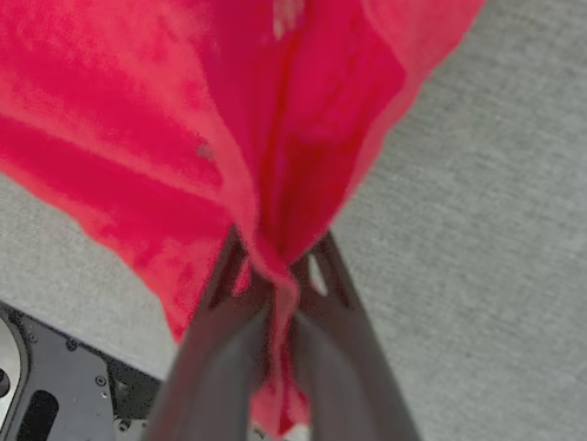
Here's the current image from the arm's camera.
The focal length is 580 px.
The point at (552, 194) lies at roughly 123 mm from the camera.
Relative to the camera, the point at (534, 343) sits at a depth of 137 mm.
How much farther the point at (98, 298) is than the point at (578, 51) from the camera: 48 mm.
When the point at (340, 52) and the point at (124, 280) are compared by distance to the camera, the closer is the point at (340, 52).
